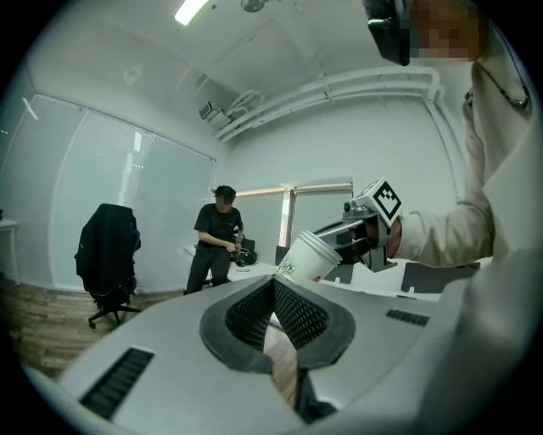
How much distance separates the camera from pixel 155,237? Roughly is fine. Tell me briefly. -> The camera is 1.4 metres from pixel 155,237.
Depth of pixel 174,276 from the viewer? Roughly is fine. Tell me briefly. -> The camera is 1.6 metres from pixel 174,276.
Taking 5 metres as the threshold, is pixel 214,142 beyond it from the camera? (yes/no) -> no
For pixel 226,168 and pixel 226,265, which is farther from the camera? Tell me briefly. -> Pixel 226,168 is the farther one.
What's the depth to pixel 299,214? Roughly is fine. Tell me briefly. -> It's about 1.5 metres away.
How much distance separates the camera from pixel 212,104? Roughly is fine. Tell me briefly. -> The camera is 1.6 metres from pixel 212,104.
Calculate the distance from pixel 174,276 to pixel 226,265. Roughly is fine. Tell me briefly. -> Roughly 1.3 metres.
